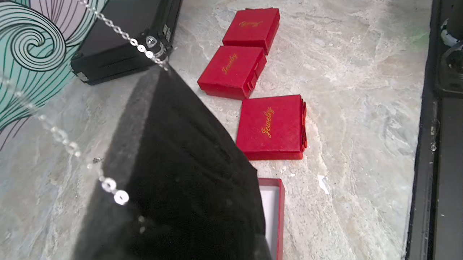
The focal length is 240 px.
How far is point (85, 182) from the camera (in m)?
0.376
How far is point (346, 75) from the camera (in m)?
0.353
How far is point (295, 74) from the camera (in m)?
0.384
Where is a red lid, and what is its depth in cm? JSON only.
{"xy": [232, 71], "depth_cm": 37.3}
